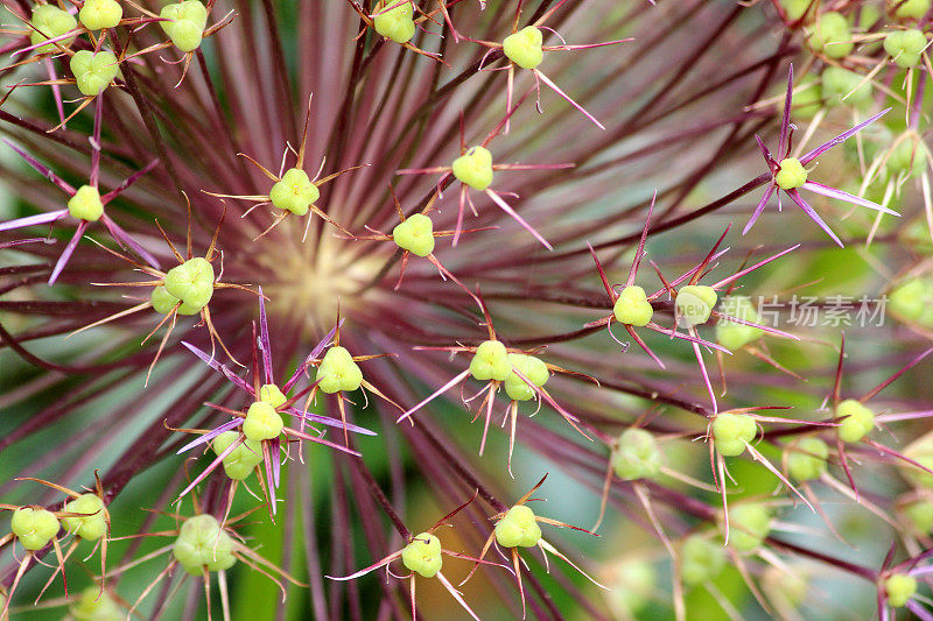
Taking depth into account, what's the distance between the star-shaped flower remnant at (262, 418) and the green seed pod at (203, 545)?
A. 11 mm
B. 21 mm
B
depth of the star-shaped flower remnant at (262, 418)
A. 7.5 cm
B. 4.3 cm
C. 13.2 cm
C
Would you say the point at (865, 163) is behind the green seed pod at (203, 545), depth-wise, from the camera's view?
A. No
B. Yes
B
